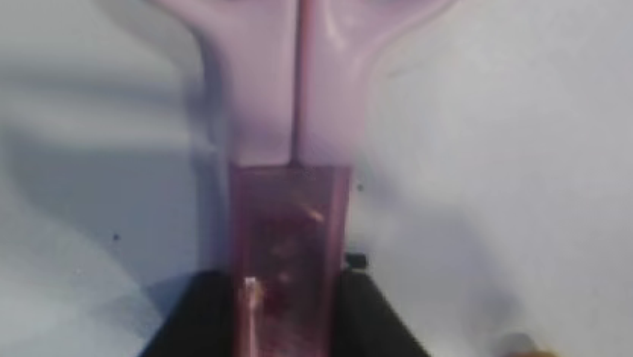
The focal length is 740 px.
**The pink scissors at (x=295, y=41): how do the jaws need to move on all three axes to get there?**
0.1 cm right, 4.7 cm up, 0.0 cm forward

